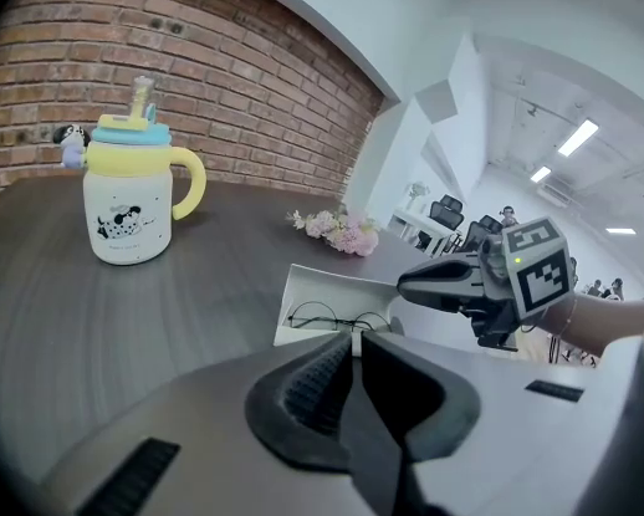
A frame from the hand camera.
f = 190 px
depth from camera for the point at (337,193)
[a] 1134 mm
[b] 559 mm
a
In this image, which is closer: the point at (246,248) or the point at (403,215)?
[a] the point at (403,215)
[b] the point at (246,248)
b
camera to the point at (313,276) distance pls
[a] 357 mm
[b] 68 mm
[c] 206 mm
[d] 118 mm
c
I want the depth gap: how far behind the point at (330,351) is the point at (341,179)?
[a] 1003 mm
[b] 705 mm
a
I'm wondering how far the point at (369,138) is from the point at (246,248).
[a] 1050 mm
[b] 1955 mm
a
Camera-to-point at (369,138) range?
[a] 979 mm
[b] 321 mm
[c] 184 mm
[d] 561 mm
a
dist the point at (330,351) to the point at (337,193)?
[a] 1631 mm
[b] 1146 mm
b
